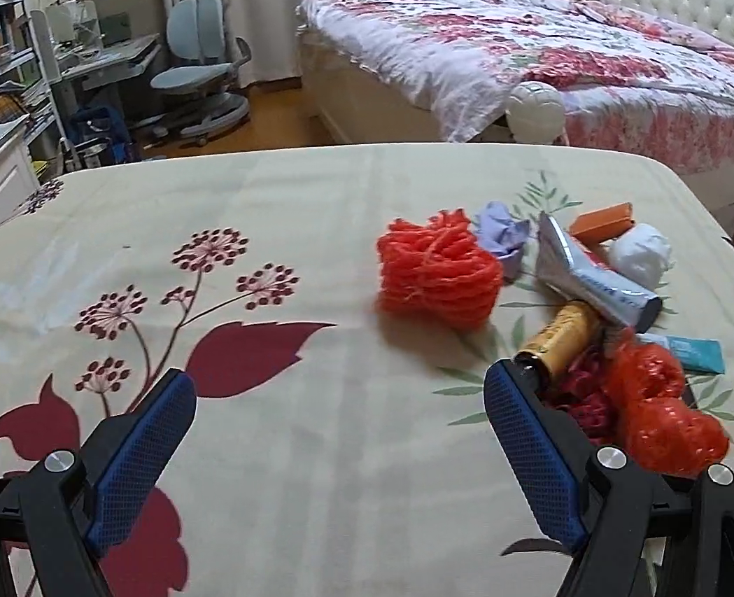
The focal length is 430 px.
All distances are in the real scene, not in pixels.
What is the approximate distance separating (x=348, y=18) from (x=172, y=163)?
3.529 feet

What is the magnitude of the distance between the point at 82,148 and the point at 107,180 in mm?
1418

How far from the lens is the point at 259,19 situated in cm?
222.1

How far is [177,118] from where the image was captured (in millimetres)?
2164

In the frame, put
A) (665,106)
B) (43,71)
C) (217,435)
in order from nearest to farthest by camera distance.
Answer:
(217,435) → (665,106) → (43,71)

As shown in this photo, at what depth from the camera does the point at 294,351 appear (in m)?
0.226

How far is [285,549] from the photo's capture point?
0.490ft

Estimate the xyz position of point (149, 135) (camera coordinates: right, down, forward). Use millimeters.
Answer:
(-1246, -922, 2112)

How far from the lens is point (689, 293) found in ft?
0.784

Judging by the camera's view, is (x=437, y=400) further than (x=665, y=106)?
No

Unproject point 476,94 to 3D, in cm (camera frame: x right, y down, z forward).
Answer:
(18.0, -31.8, 61.0)

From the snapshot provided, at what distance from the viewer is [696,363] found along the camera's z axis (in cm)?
19.2

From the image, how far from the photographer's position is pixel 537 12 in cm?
145.1

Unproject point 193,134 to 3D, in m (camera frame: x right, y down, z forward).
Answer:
(-0.901, -0.846, 1.994)

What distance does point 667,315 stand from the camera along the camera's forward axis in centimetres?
22.6

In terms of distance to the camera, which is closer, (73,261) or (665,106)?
(73,261)

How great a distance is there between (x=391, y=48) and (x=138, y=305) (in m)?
0.878

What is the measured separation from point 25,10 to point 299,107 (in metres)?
1.644

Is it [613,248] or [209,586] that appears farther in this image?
[613,248]

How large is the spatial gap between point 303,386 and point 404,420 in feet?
0.173

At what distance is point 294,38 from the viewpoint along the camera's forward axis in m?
2.376

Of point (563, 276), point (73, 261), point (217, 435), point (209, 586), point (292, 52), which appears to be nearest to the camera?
point (209, 586)

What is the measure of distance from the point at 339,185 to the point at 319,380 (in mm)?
197
